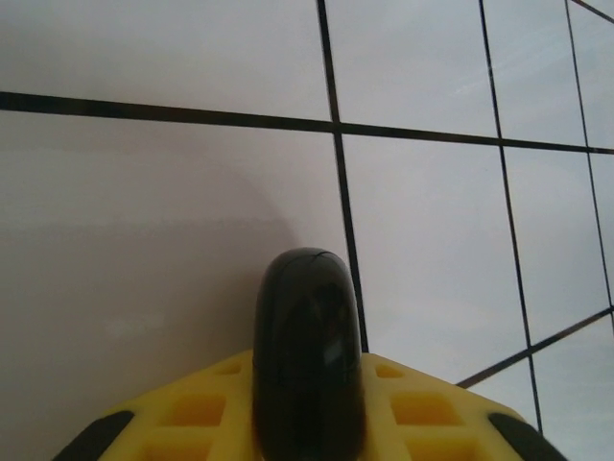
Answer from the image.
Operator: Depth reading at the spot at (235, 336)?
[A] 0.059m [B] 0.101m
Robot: B
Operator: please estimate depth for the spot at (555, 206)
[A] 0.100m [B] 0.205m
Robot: B
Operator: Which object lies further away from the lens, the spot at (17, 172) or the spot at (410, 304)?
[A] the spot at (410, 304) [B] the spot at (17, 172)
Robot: A
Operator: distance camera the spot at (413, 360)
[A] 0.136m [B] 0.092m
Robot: A
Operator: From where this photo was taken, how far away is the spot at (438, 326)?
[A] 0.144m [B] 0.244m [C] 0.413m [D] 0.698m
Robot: A
